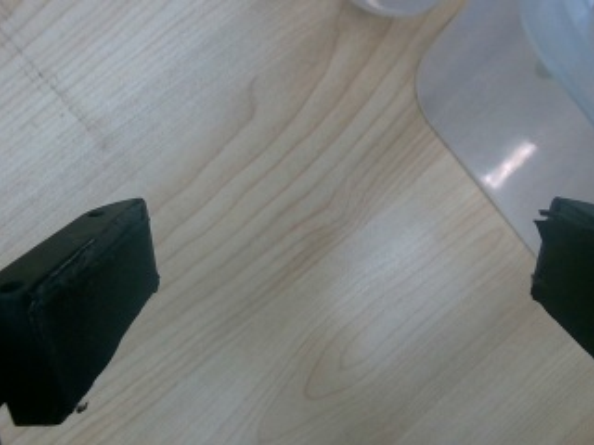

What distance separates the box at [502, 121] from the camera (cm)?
~19.4 centimetres
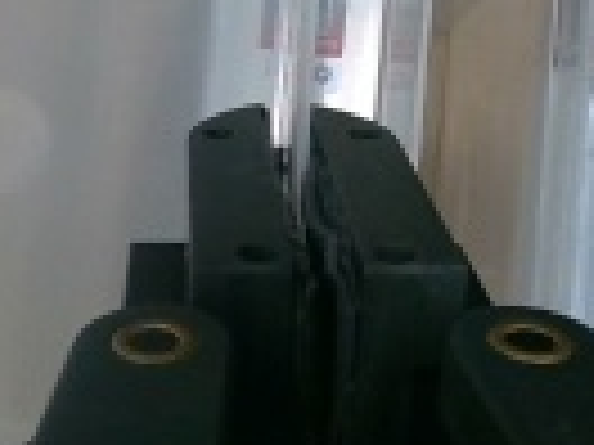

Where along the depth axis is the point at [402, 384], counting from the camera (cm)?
~8.4 centimetres
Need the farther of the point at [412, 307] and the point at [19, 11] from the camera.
the point at [19, 11]
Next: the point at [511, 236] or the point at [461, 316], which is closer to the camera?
the point at [461, 316]
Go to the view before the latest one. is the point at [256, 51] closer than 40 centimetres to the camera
yes
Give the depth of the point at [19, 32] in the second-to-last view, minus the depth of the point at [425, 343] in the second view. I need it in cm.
9.7 centimetres
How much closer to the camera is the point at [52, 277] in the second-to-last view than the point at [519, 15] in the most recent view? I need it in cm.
13.9 centimetres
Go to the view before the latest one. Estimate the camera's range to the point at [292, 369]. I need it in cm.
~19.1 centimetres
